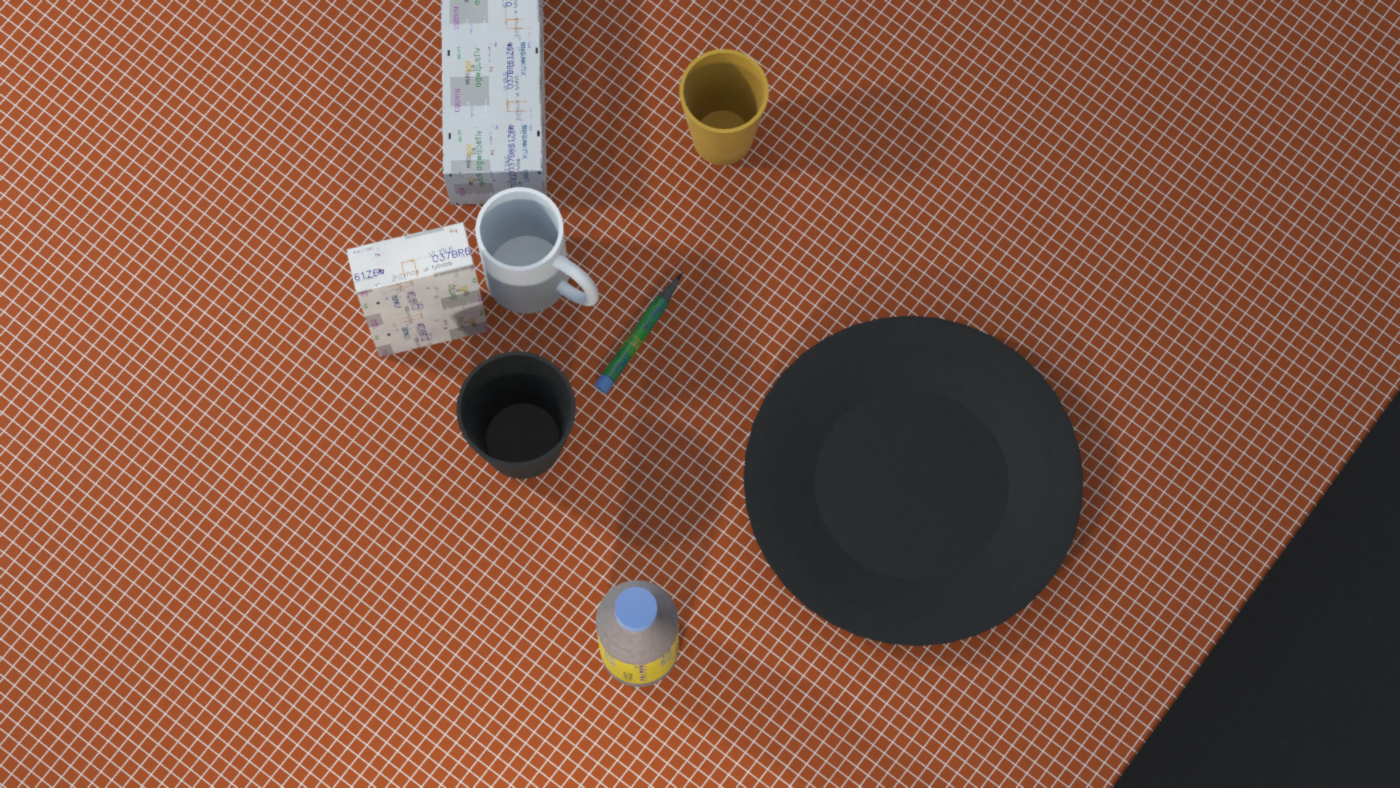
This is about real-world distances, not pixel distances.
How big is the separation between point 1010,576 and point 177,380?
66.1cm

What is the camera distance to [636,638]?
2.163m

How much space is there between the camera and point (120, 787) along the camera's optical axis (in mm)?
2266

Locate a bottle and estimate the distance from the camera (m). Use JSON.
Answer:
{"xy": [638, 633], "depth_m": 2.159}

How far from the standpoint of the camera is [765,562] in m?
2.313

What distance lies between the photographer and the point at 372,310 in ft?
7.347

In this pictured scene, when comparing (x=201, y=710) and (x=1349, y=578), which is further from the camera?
(x=1349, y=578)

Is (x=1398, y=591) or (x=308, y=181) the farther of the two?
(x=1398, y=591)

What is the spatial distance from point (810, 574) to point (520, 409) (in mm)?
259

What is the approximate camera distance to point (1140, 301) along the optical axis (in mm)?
2369

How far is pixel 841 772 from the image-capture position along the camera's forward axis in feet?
7.449

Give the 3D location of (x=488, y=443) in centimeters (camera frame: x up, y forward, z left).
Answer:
(-3.8, 233.3, 16.3)

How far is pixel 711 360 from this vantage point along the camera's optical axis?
2.355m

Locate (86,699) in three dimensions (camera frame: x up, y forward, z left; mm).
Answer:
(-231, 2283, 463)

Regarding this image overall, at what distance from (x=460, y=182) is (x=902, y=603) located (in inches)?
18.50

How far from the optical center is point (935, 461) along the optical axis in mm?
2330

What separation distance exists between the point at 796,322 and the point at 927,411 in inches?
4.90

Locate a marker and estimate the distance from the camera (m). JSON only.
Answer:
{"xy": [636, 338], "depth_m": 2.347}
